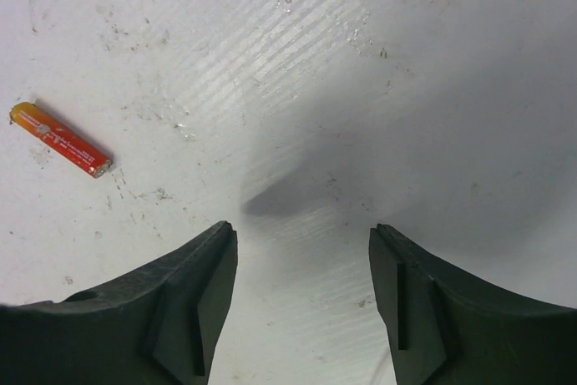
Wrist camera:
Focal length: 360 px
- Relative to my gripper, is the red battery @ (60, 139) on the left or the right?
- left
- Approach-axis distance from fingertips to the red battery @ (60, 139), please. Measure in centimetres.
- 3 cm
